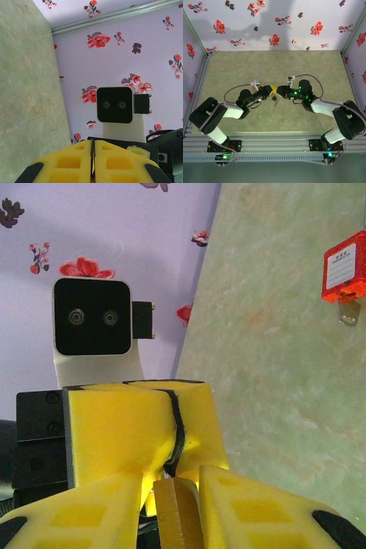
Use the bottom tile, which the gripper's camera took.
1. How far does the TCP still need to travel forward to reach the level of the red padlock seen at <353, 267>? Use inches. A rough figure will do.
That'd be 7 in.
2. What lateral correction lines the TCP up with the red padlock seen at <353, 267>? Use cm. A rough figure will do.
Close to 15 cm to the right.
